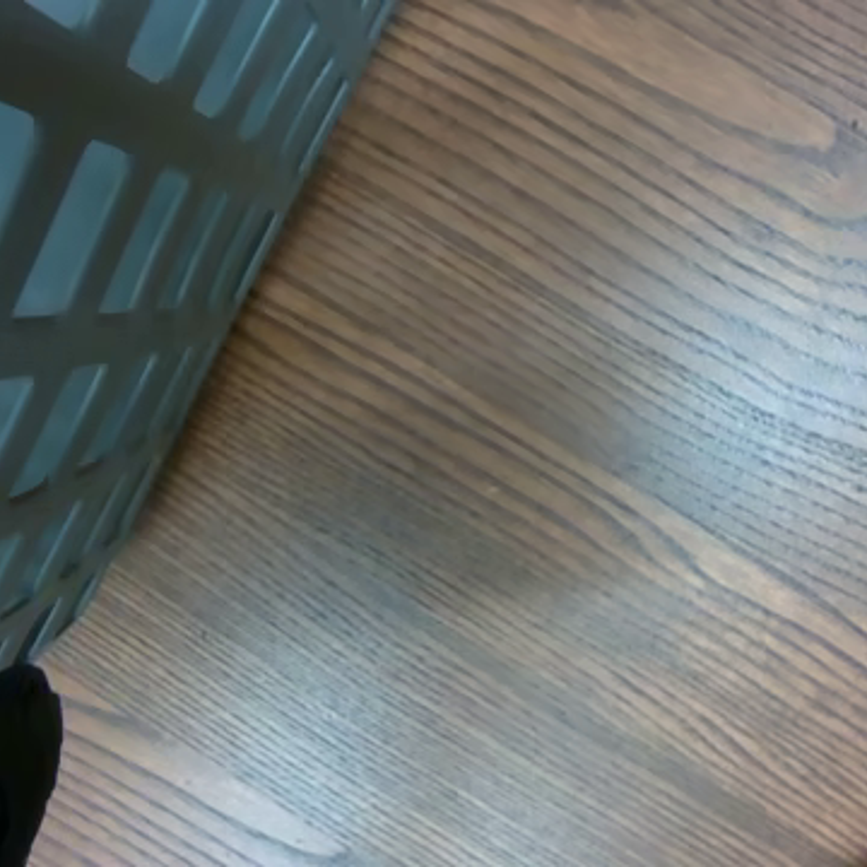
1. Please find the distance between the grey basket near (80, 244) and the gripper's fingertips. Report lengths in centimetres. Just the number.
8.9
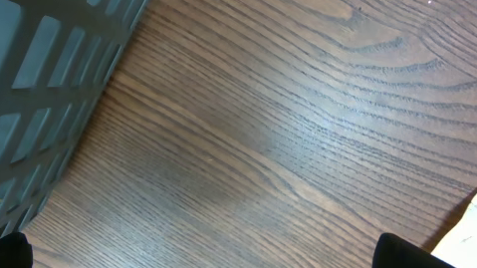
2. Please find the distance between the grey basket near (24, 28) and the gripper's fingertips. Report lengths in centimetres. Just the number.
8.4
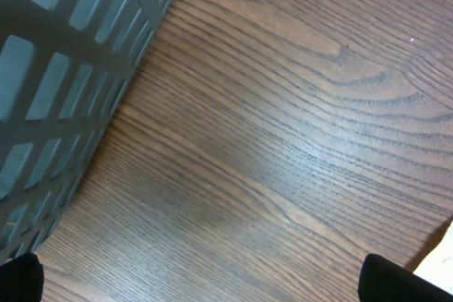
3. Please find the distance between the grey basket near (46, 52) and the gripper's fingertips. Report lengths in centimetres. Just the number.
8.6
